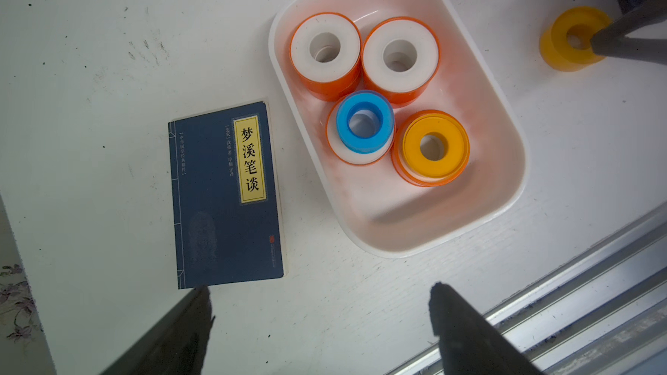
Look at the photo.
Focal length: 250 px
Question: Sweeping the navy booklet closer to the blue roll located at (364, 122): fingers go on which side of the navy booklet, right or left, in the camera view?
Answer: Left

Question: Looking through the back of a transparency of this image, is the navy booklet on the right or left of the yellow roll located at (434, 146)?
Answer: Right

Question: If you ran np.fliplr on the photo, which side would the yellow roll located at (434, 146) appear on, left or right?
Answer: Left

